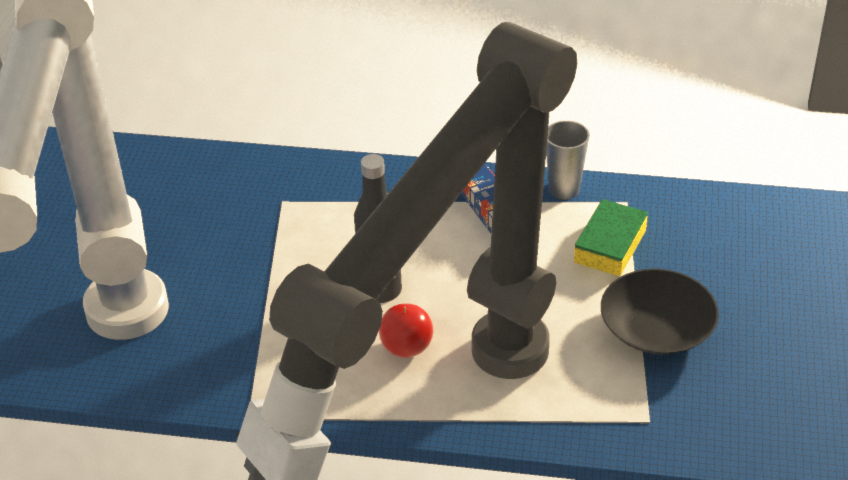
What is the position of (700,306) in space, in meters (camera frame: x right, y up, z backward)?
(0.376, -0.090, -1.995)

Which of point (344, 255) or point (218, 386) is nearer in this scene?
point (344, 255)

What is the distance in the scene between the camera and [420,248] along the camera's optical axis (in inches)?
83.51

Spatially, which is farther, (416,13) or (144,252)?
(416,13)

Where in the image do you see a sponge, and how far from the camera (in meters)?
(610, 237), 2.075 meters

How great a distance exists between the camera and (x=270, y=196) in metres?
2.218

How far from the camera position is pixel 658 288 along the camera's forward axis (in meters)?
2.027

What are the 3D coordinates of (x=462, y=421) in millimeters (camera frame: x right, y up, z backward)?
(49, -233, -1884)

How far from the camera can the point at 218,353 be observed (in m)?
1.983

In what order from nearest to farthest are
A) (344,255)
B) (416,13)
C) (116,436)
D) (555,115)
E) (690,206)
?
(344,255)
(690,206)
(116,436)
(555,115)
(416,13)

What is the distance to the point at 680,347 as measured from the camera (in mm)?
1952

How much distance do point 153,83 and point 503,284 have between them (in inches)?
71.04

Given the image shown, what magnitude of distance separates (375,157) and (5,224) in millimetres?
506

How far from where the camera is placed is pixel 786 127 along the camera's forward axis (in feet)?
10.691

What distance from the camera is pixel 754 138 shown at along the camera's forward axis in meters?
3.233

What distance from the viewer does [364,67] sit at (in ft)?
11.365

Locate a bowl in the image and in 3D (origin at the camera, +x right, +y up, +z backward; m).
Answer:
(659,311), at (0.323, -0.098, -2.010)

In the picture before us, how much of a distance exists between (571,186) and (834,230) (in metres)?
0.386

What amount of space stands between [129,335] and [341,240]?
33.9cm
